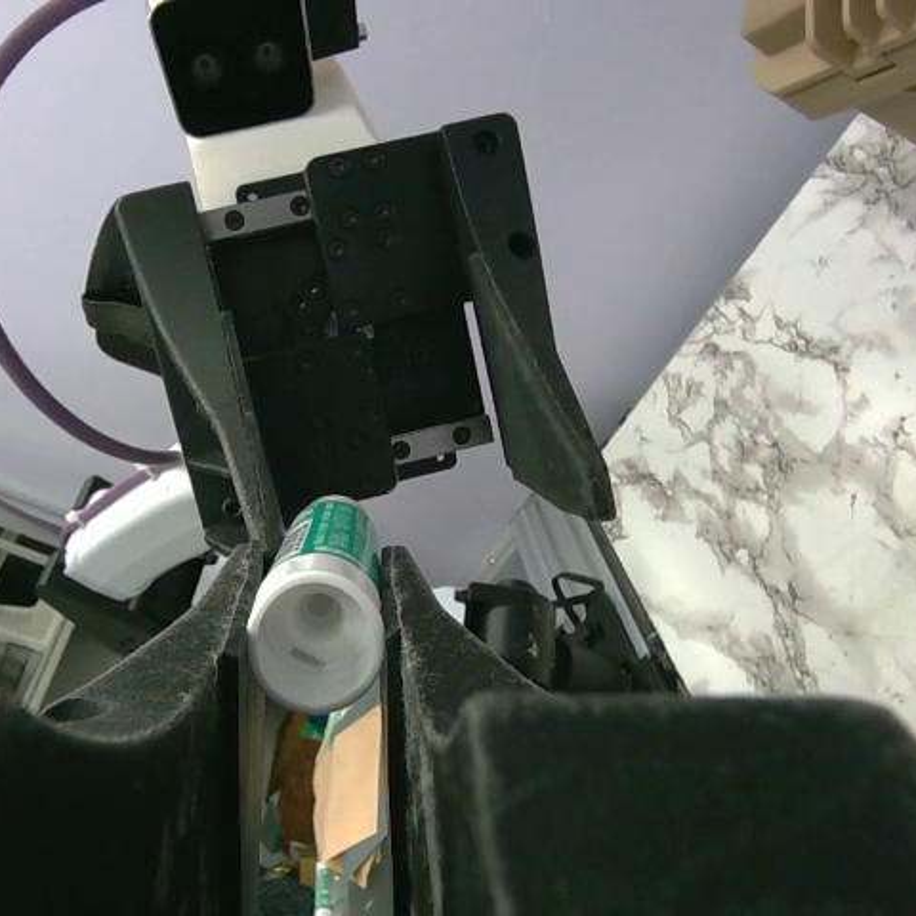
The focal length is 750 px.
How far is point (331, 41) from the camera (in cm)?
21.4
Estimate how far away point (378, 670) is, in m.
0.102
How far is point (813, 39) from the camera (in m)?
0.332
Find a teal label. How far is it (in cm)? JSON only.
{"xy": [334, 529], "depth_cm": 12.4}
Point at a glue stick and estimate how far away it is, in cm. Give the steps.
Position in the image: (313, 621)
Opposite edges: (254, 604), (378, 604)
Apparent size = 378 - 254 = 124 px
Physical size: about 1.7 cm
Depth = focal length * physical size / apparent size = 750 * 1.7 / 124 = 10.3 cm
